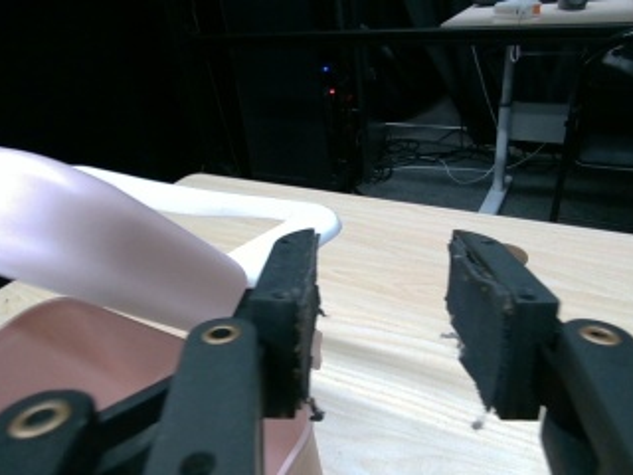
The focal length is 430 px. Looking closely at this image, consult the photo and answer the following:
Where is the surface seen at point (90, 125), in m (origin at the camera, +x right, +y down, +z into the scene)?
(-0.574, -0.285, 1.130)

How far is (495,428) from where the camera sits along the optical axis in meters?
0.302

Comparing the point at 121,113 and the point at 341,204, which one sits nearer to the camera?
the point at 341,204

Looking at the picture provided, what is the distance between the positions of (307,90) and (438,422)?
58.43 inches

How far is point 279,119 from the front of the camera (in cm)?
170.1

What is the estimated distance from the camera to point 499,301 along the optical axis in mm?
73

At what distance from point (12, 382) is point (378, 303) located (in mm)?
295

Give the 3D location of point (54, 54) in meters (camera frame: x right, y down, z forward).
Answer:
(-0.599, -0.421, 1.023)

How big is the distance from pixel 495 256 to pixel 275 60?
5.384 ft

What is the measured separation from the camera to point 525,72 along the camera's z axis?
1544 millimetres

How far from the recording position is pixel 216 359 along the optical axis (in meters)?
0.064

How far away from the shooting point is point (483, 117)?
6.435 ft

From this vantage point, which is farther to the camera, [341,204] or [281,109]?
[281,109]

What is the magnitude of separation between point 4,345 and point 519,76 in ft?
5.571

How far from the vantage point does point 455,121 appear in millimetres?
2168

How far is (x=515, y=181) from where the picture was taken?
5.992 ft

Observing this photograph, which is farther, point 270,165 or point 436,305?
point 270,165

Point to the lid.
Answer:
(54,228)
